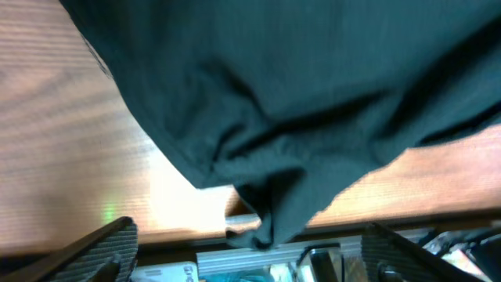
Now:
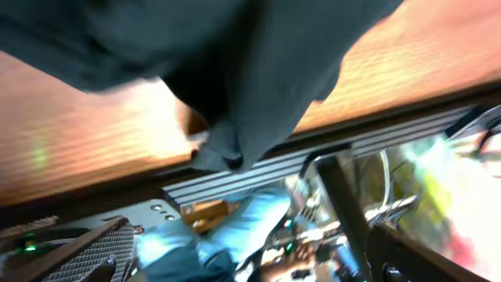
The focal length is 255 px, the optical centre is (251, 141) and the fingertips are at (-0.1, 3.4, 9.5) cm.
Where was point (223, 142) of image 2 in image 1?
[262, 229]
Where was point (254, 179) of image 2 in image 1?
[264, 259]
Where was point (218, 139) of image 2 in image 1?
[260, 226]
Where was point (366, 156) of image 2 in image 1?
[351, 254]
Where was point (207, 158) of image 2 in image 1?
[243, 237]
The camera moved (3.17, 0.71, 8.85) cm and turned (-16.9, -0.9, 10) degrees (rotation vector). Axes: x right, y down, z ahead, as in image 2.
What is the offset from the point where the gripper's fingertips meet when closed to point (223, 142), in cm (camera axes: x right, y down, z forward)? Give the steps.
Match in image 1: (262, 229)
Lens distortion: small
With the camera's turn undone = (262, 229) rotated by (16.9, 0.9, -10) degrees = (273, 148)
Shift in x = 273 - 223 = 50 px
Pixels from centre = 273 - 251 = 22 px
Depth = (focal length × move right - pixels from centre × move ahead) / shift = (255 × 3.17 - 22 × 8.85) / 50 = (808.35 - 194.7) / 50 = 613.65 / 50 = 12.3 cm
Right of the camera = (x - centre x) × depth / focal length = (223 - 251) × 12.3 / 255 = -1.4 cm
Down from the camera = (y - centre y) × depth / focal length = (142 - 141) × 12.3 / 255 = 0.0 cm
Offset = (right, down, depth) - fingertips = (-1.4, 0.0, 12.3) - (-0.1, 3.4, 9.5) = (-1.3, -3.4, 2.8) cm
Would closing now pinch that exact spot? no
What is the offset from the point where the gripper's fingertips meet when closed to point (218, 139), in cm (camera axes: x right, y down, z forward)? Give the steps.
Match in image 1: (260, 226)
Lens distortion: small
With the camera's turn undone = (260, 226) rotated by (16.9, 0.9, -10) degrees = (271, 145)
Shift in x = 271 - 218 = 53 px
Pixels from centre = 271 - 251 = 20 px
Depth = (focal length × move right - pixels from centre × move ahead) / shift = (255 × 3.17 - 20 × 8.85) / 53 = (808.35 - 177) / 53 = 631.35 / 53 = 11.9 cm
Right of the camera = (x - centre x) × depth / focal length = (218 - 251) × 11.9 / 255 = -1.5 cm
Down from the camera = (y - centre y) × depth / focal length = (139 - 141) × 11.9 / 255 = -0.1 cm
Offset = (right, down, depth) - fingertips = (-1.5, -0.1, 11.9) - (-0.1, 3.4, 9.5) = (-1.4, -3.5, 2.4) cm
Would closing now pinch that exact spot? no
